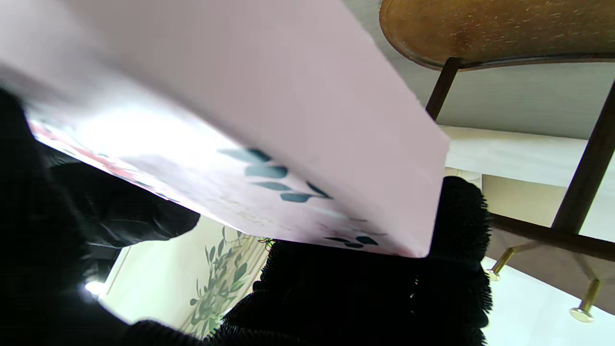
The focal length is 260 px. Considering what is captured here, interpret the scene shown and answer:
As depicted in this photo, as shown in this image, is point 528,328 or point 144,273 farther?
point 144,273

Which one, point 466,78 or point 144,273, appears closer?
point 466,78

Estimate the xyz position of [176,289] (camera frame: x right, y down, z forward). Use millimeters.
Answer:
(-395, 335, 828)

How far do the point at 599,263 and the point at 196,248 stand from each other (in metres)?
0.879

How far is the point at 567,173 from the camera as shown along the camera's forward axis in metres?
0.335

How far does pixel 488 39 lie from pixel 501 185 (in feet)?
0.755

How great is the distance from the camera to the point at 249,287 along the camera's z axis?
2.238 feet

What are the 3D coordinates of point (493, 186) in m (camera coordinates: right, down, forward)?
(0.281, 0.004, 0.382)

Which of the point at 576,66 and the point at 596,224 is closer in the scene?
the point at 576,66

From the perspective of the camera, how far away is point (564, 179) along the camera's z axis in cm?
33.6

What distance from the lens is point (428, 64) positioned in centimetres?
30.6

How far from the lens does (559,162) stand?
34.3 centimetres

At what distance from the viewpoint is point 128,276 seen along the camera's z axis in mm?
950

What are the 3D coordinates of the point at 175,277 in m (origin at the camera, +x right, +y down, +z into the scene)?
(-0.404, 0.301, 0.846)

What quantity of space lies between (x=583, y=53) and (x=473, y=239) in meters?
0.232

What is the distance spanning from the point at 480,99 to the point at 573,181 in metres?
0.218

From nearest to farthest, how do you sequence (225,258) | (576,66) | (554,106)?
1. (576,66)
2. (554,106)
3. (225,258)

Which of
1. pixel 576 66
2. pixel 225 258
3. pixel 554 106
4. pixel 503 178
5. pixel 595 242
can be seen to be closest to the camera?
pixel 595 242

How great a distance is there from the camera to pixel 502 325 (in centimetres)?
32.7

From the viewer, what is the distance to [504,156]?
1.264 feet

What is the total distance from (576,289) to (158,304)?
98.4cm

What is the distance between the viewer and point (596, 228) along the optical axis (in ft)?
0.991

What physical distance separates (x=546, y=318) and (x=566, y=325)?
0.70 inches
